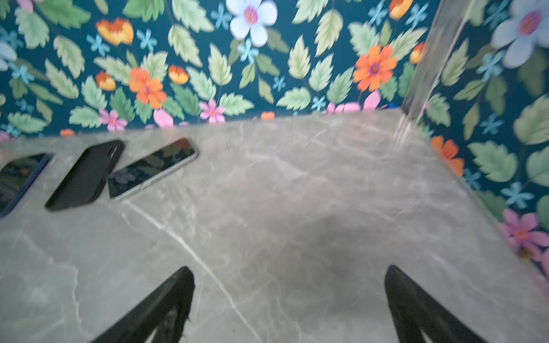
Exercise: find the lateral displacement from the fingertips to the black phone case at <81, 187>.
35.3 cm left.
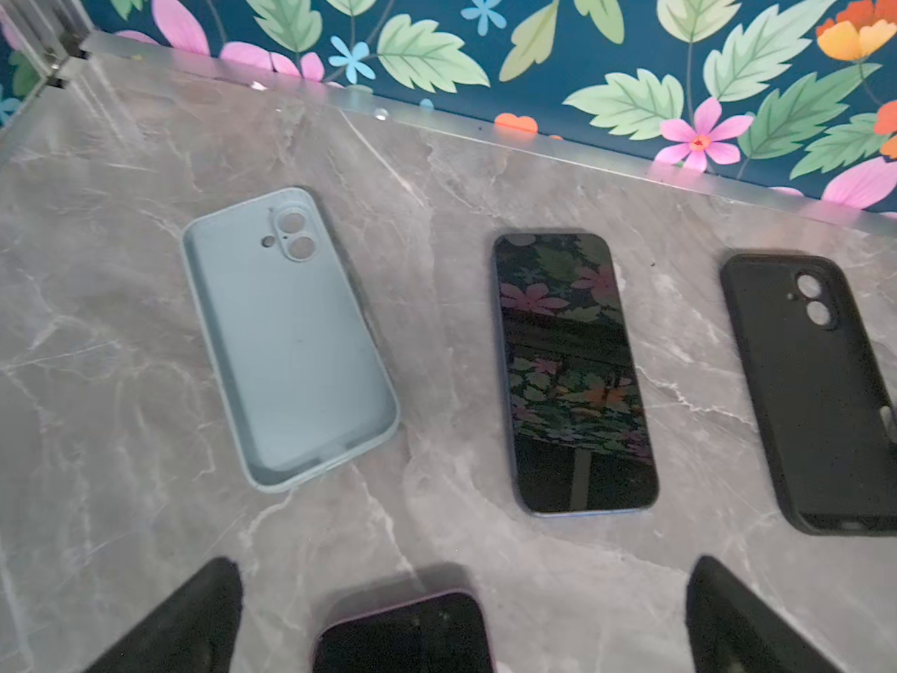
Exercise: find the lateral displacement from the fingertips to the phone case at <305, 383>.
7.9 cm left.
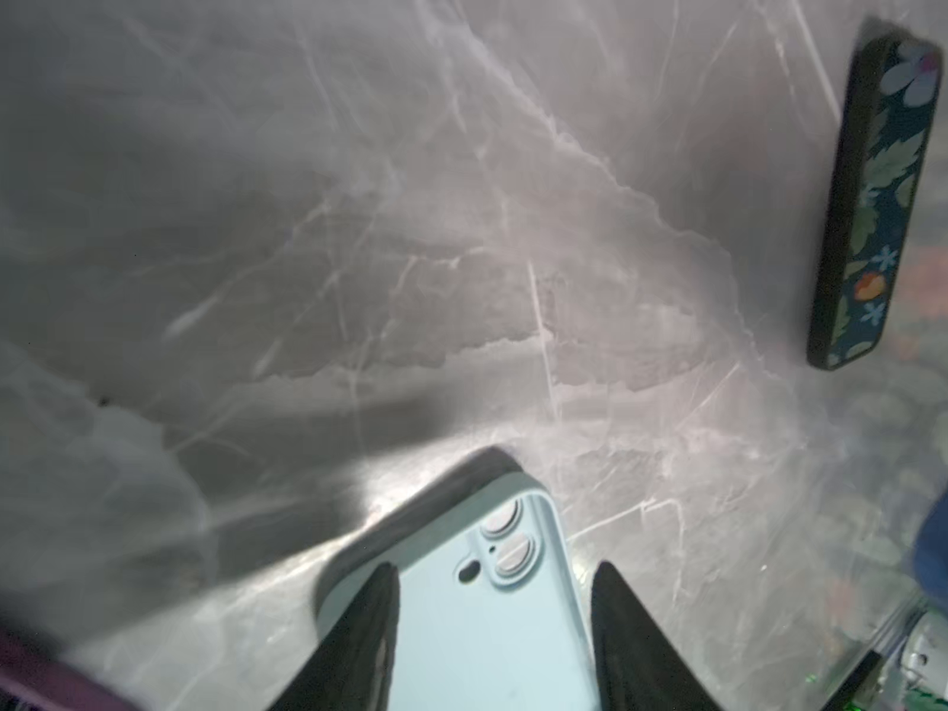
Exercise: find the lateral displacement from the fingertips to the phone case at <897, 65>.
18.7 cm right.
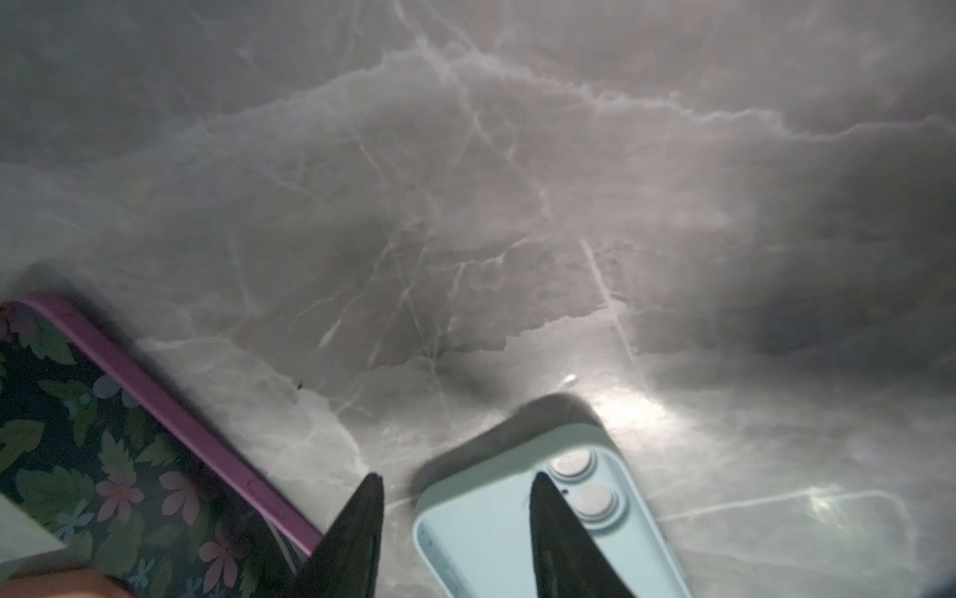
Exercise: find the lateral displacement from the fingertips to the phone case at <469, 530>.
0.5 cm right.
